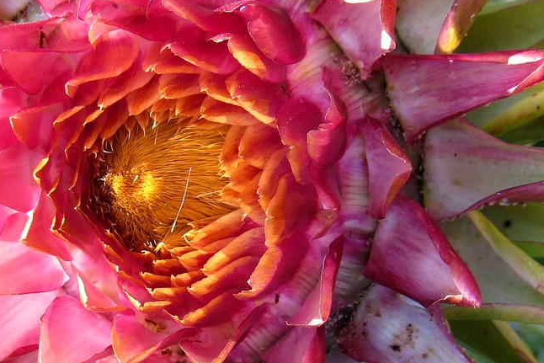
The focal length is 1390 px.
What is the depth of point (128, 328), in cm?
18.7
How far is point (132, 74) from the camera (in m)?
0.186
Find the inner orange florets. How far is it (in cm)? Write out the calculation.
Position in the image: (160, 182)
Edges: (98, 215), (223, 146)
Size in the image = sqrt((223 - 98)^2 + (215 - 146)^2) = 143 px
True size ≈ 1.9 cm
Distance from the camera = focal length * true size / size in the image = 1390 * 1.9 / 143 = 18.5 cm
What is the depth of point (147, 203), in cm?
19.0
